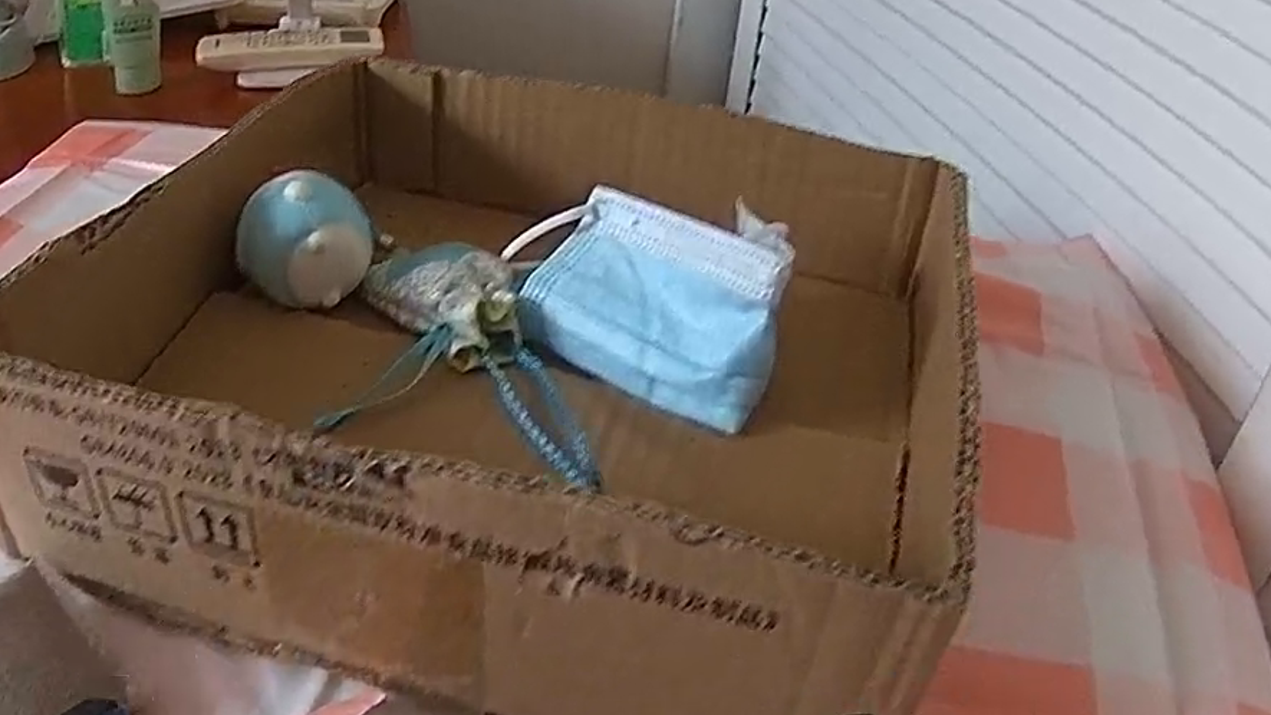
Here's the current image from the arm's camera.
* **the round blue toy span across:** 4.8 centimetres
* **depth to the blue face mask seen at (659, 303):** 33.1 centimetres
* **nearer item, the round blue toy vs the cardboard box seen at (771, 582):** the cardboard box
